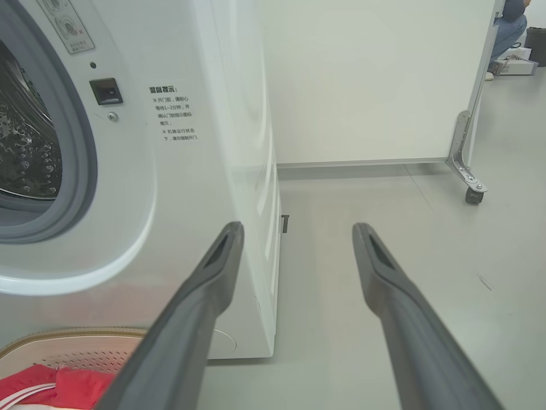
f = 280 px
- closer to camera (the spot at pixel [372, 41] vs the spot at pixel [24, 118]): The spot at pixel [24, 118].
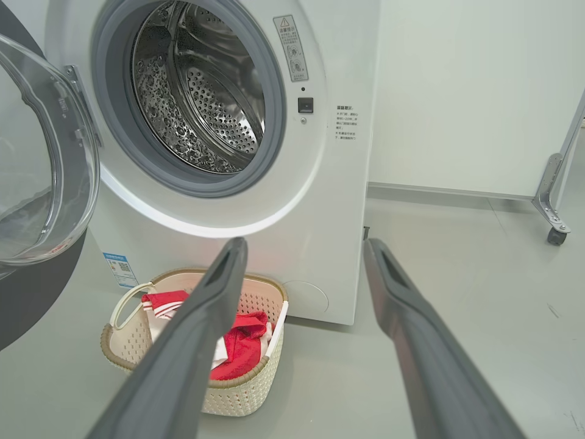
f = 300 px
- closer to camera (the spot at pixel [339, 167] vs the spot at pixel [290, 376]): The spot at pixel [339, 167].
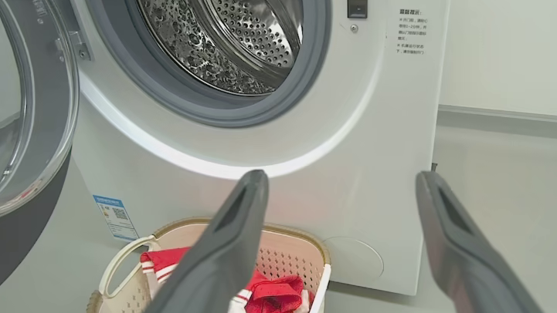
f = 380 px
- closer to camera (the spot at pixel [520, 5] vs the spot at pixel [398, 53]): The spot at pixel [398, 53].
